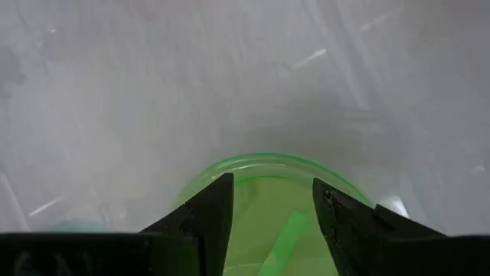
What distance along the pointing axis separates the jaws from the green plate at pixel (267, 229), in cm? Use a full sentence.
Only counting the approach direction, the green plate at pixel (267, 229) is forward of the fingertip plane by 3.8 cm.

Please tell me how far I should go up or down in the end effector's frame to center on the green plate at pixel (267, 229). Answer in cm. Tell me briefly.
It's 5.9 cm down.

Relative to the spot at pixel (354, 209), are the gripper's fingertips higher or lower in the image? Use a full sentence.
The gripper's fingertips are higher in the image.

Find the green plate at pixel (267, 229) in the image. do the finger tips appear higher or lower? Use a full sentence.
In the image, the finger tips appear higher than the green plate at pixel (267, 229).

